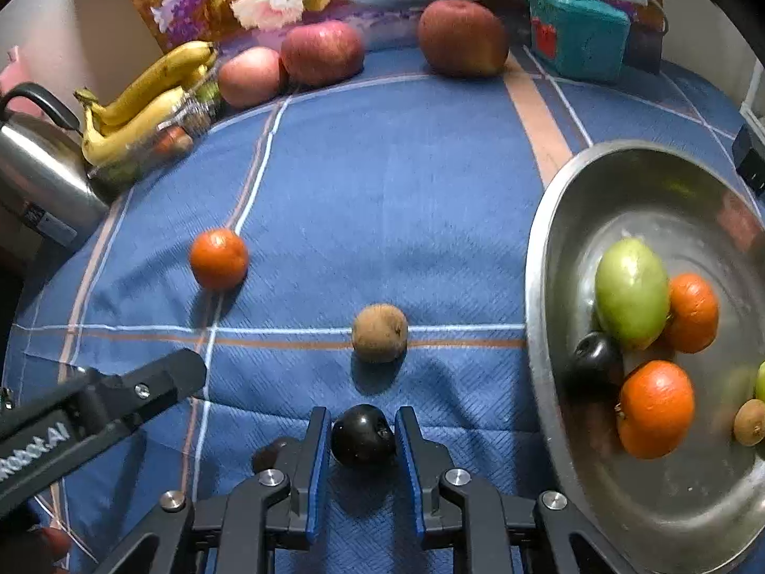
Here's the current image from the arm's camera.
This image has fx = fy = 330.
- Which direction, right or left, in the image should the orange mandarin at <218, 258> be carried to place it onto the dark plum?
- right
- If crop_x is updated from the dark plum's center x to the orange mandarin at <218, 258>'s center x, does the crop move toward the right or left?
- left
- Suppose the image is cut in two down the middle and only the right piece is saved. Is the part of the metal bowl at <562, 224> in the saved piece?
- yes
